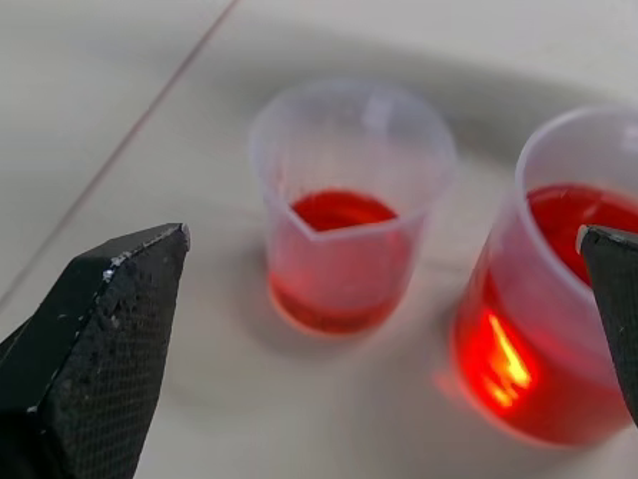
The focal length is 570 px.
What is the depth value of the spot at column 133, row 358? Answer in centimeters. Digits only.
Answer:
7.7
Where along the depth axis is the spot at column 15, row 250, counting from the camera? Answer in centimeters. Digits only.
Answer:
27.1
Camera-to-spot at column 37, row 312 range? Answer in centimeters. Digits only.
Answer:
6.8
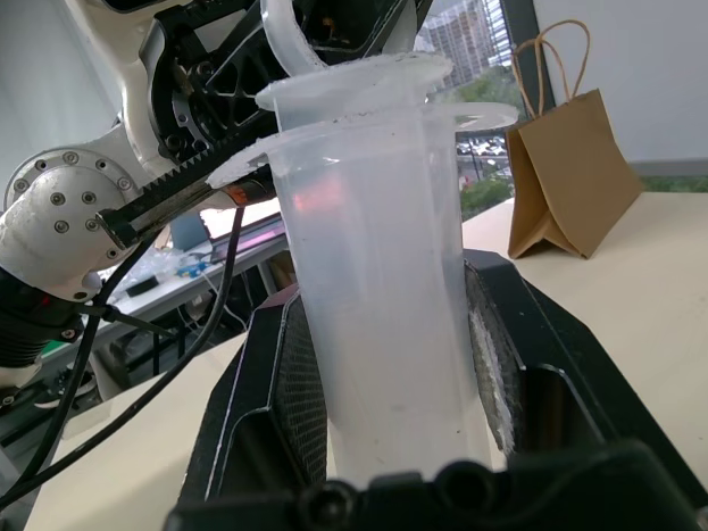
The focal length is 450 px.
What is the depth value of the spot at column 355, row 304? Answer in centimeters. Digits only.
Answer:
8.0
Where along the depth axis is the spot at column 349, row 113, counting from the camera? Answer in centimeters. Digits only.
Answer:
7.8
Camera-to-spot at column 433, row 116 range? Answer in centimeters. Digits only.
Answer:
7.4
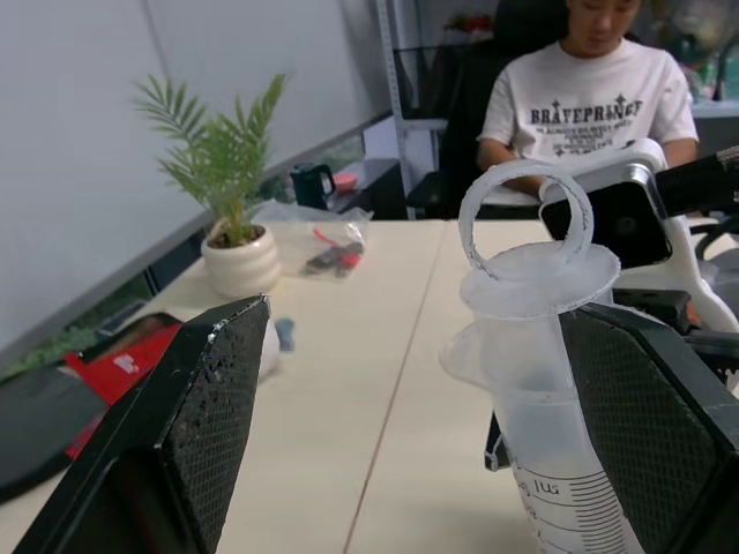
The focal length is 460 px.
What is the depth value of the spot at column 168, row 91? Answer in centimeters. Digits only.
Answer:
54.6
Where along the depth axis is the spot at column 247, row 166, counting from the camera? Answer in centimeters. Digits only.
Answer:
56.3
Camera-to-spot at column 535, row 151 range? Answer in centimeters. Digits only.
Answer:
116.7
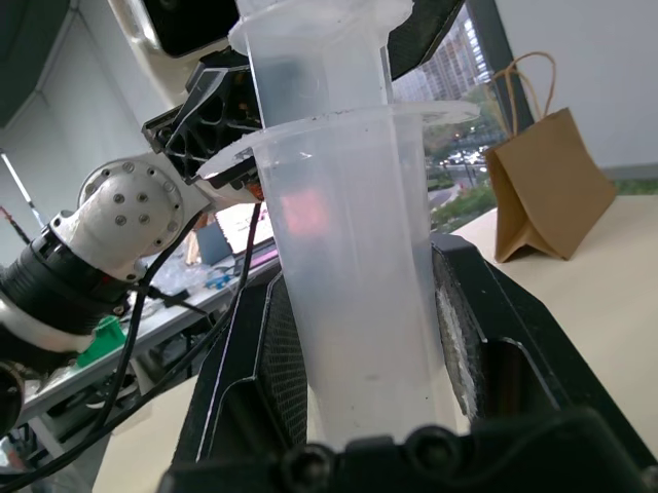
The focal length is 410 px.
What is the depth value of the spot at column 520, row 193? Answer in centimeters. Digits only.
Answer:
50.1
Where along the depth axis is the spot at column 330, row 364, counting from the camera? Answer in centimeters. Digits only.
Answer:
8.6
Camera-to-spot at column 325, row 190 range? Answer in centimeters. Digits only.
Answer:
7.6
